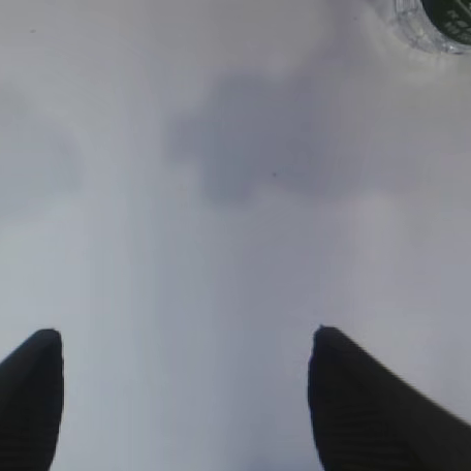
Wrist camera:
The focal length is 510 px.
**In the direction the fingers point, how far is the bottle ahead of the jaws?
Options: 3.2 cm | 14.7 cm | 31.5 cm | 6.8 cm**
14.7 cm

**Is the bottle located at the right of the gripper, in this picture?
Options: No | Yes**
Yes

**up/down in my cam frame to face the bottle
Options: up | down**
up

